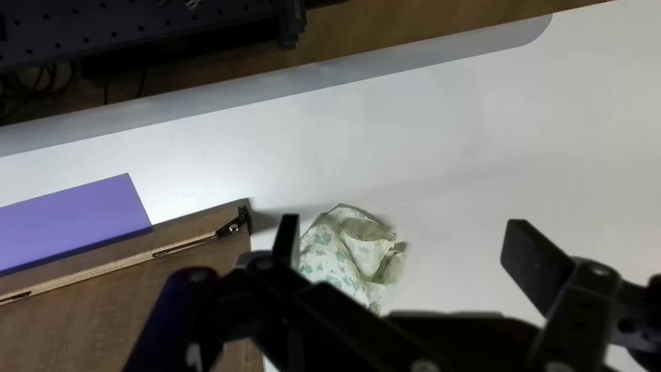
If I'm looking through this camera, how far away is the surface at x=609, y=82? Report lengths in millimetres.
582

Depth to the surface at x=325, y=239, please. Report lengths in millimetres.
520

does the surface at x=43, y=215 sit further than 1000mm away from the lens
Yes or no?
No

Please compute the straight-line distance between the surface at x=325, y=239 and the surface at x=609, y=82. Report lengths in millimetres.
498

